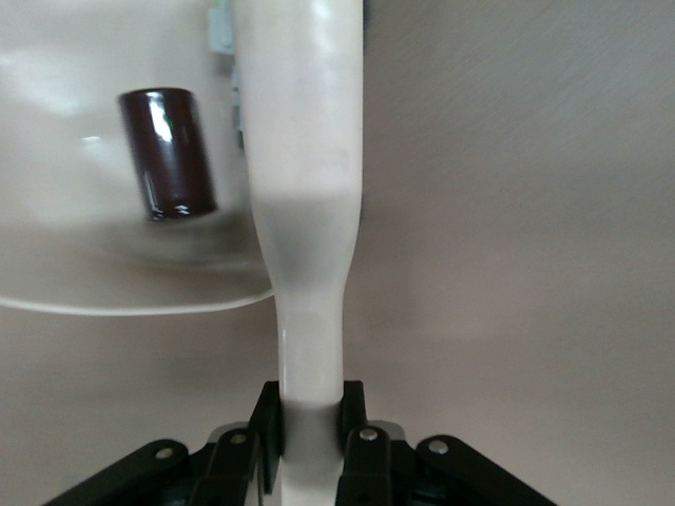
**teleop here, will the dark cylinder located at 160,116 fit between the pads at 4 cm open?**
yes

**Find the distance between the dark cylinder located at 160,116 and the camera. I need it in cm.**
16.7

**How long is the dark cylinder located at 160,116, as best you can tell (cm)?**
5.4

